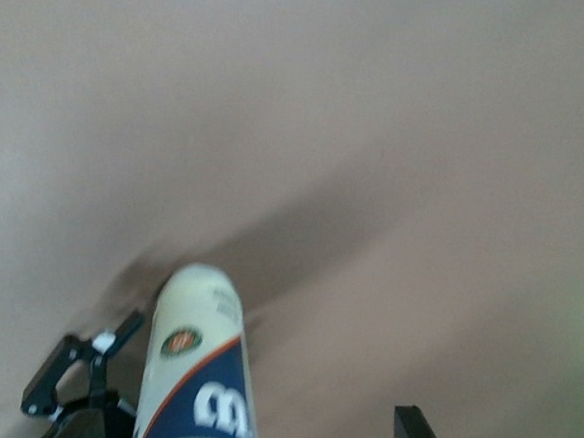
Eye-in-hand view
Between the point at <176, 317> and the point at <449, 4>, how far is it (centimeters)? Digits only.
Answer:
31.1
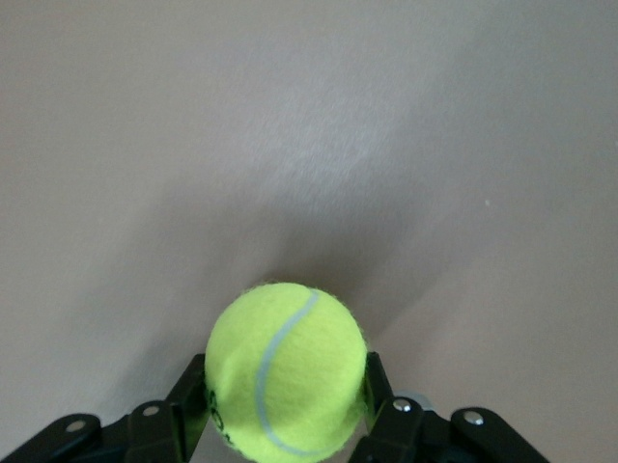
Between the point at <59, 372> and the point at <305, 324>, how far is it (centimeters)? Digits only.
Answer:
14.1
